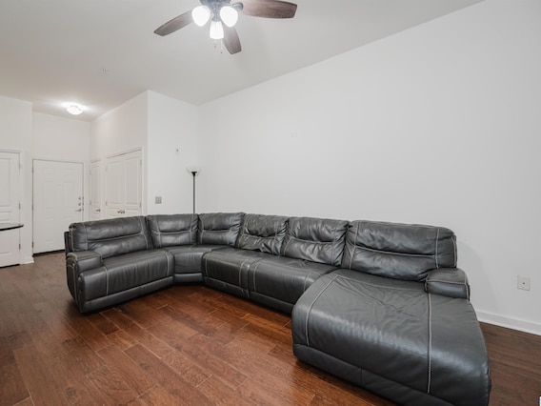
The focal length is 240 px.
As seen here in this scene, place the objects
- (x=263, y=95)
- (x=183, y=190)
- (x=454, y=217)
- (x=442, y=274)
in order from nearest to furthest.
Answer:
1. (x=442, y=274)
2. (x=454, y=217)
3. (x=263, y=95)
4. (x=183, y=190)

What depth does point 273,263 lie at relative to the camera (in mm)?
2583

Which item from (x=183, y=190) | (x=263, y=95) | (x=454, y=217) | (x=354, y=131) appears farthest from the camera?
(x=183, y=190)

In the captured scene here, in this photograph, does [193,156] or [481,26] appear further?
[193,156]

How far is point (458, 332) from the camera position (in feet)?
4.30

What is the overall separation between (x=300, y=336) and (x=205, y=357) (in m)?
0.74

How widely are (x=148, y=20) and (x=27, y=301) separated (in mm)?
3353

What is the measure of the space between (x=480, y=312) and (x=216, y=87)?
4.43 m

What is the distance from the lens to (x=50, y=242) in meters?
4.81

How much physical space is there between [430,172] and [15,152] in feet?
21.1

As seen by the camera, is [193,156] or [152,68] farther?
[193,156]

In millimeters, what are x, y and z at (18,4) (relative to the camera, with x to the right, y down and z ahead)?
(-2310, -1819, 2050)

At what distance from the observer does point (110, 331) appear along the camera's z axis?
6.75 feet

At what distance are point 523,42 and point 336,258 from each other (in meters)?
2.53

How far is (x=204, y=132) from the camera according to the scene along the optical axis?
15.1ft

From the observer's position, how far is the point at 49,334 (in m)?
1.98

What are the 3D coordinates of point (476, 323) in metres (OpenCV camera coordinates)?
(1.16, 0.68, 1.40)

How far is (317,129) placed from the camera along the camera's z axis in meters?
3.26

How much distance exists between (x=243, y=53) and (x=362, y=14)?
1.37 meters

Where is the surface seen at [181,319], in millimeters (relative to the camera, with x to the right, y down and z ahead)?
(-877, 1139, 2275)

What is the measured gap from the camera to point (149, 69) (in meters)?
3.24

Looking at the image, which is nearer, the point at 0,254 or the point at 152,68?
the point at 152,68

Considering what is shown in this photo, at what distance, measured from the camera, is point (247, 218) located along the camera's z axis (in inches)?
141
